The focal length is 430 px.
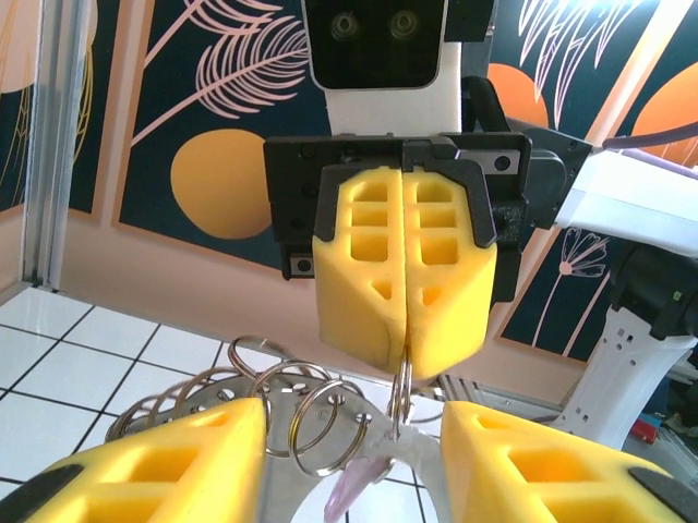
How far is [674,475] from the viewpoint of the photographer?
0.79 m

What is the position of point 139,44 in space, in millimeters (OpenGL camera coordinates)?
(-288, 304, -591)

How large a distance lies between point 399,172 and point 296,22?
551 millimetres

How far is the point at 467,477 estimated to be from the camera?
7.6cm

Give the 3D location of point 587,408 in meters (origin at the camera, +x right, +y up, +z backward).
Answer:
(0.256, -0.154, -0.456)

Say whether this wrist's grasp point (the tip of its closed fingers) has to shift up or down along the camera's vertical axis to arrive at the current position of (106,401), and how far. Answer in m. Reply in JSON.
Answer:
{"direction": "down", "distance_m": 0.131}

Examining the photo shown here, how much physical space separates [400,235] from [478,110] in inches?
5.69

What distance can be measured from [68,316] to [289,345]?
1.164ft

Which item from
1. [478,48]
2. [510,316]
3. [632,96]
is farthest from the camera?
[510,316]

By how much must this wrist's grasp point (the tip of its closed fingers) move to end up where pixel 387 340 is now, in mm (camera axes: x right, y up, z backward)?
(8, 16, -10)

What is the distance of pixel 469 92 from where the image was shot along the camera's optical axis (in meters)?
0.23

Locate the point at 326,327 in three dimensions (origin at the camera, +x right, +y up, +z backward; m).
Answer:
(-0.006, -0.018, -0.125)

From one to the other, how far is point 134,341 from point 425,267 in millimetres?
614

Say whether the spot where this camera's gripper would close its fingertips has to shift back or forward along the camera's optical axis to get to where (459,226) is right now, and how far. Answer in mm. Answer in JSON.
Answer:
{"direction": "forward", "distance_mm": 28}

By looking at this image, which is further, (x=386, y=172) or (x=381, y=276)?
(x=386, y=172)

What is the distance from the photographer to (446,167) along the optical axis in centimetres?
14.0

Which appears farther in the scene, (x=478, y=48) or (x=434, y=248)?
(x=478, y=48)

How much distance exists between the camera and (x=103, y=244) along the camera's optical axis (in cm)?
70.6

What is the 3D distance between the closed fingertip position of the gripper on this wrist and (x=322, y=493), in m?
0.47

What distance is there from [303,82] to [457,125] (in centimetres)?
51.4

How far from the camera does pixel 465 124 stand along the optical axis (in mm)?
238

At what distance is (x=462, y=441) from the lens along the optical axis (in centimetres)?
7.8

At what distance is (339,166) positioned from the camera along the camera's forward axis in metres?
0.15

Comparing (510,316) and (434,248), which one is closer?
(434,248)

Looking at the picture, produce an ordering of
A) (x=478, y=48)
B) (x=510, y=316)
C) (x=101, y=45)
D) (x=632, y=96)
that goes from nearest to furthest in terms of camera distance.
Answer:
1. (x=478, y=48)
2. (x=101, y=45)
3. (x=632, y=96)
4. (x=510, y=316)

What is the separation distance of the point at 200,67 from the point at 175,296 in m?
0.38

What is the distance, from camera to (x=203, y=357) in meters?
0.64
